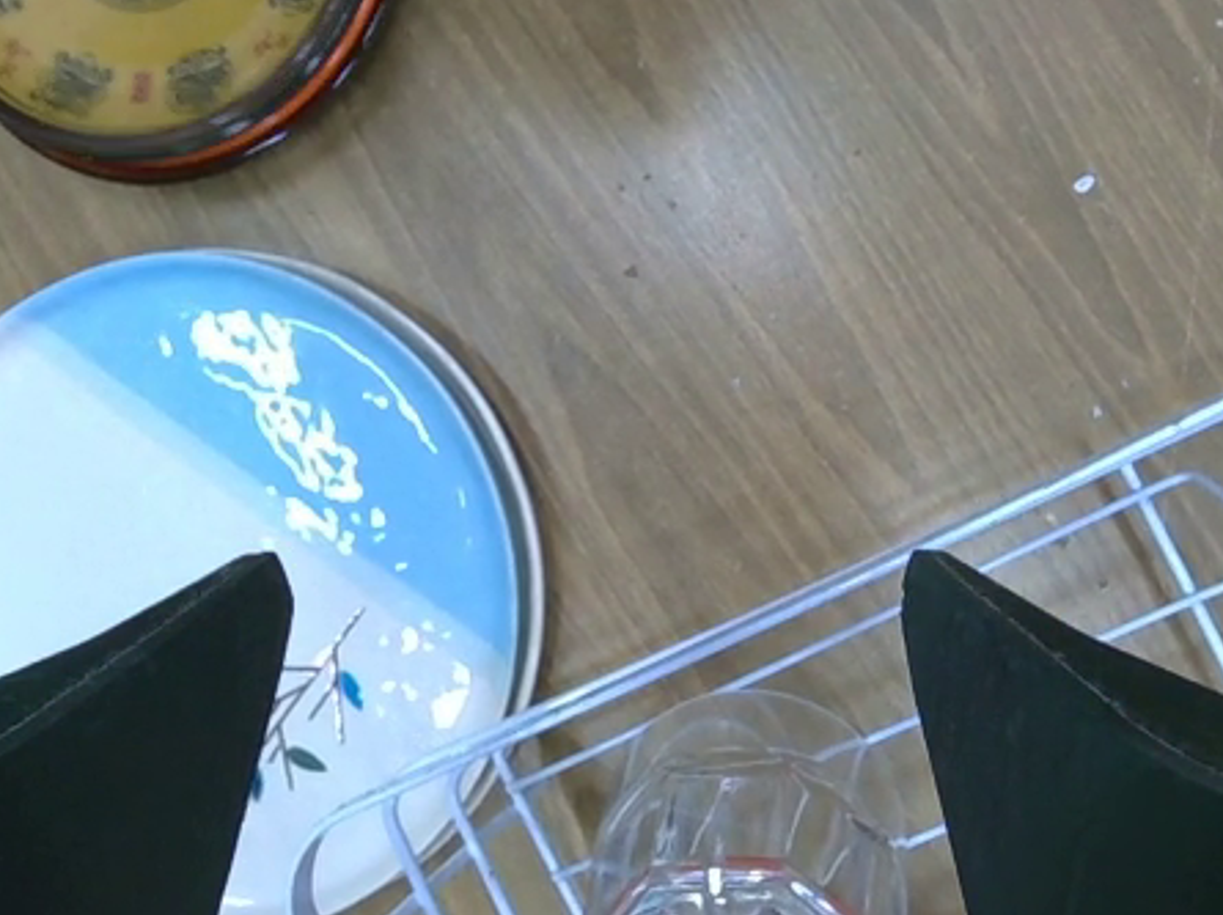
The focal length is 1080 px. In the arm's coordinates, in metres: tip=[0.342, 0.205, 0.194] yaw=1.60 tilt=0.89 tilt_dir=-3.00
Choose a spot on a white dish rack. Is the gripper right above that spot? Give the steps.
White dish rack: at (1216, 597)
Where the gripper would land: (692, 509)
Offset right in the image ≈ 0.148 m
Offset up in the image ≈ -0.025 m
Image right, in the arm's axes = (cos(yaw), sin(yaw)) = (cos(1.60), sin(1.60)) = (-0.029, 1.000)
Image up, in the arm's axes = (-sin(yaw), cos(yaw)) = (-1.000, -0.029)
Move = offset right × image right + offset up × image up = 0.148 × (-0.029, 1.000) + (-0.025) × (-1.000, -0.029) = (0.021, 0.149) m
New position = tip + move = (0.342, 0.205) + (0.021, 0.149) = (0.363, 0.354) m
Distance to move = √(0.021² + 0.149²) = 0.150 m
Lined up (within 0.02 m)? 0.150 ≥ 0.02, so no
